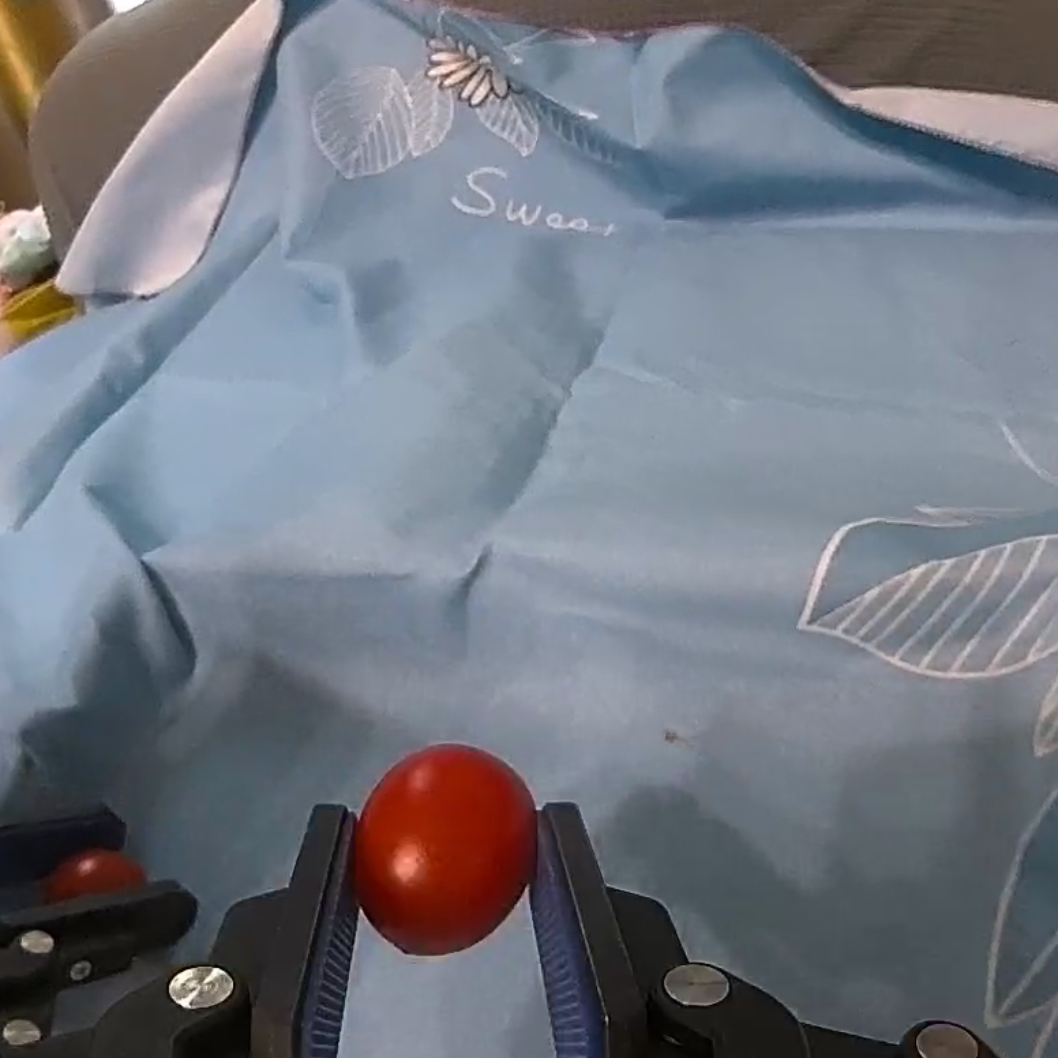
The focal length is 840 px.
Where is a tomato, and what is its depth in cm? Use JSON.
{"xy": [445, 848], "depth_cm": 10.9}
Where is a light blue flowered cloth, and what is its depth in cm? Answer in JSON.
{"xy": [1005, 584], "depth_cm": 16.3}
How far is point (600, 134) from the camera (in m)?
0.350
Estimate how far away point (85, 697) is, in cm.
22.3
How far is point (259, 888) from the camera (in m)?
0.198
